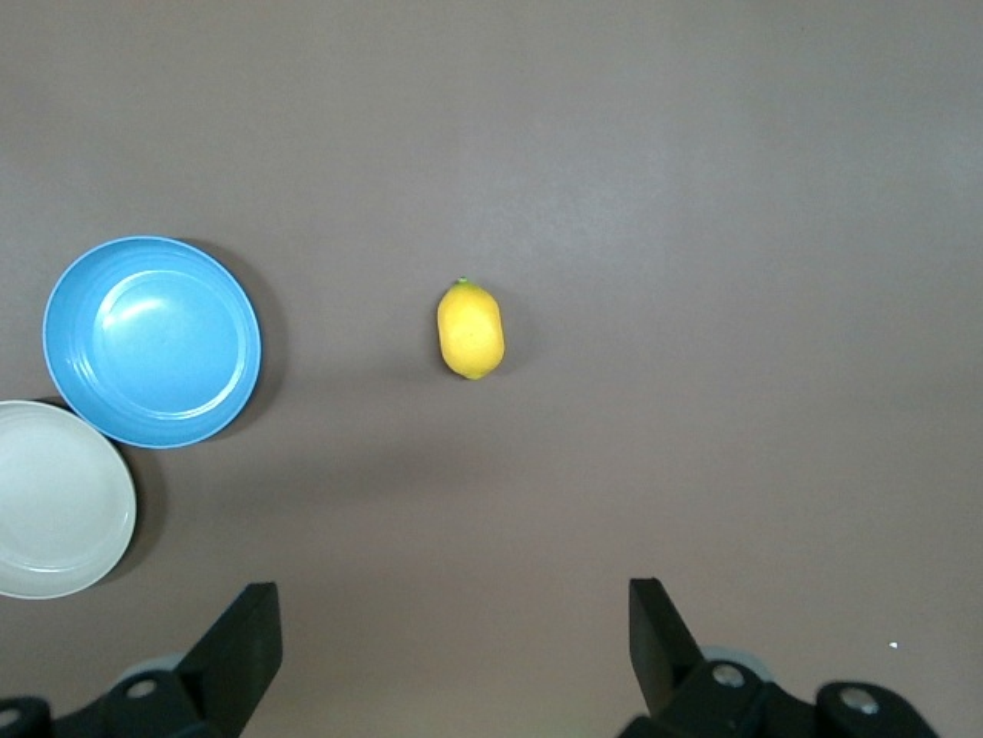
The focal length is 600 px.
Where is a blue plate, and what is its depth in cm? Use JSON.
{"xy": [151, 329], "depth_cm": 55.7}
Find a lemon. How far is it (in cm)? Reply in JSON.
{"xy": [469, 319], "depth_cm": 51.6}
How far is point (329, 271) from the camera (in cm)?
56.4
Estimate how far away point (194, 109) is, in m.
0.538
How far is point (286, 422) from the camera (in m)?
0.583
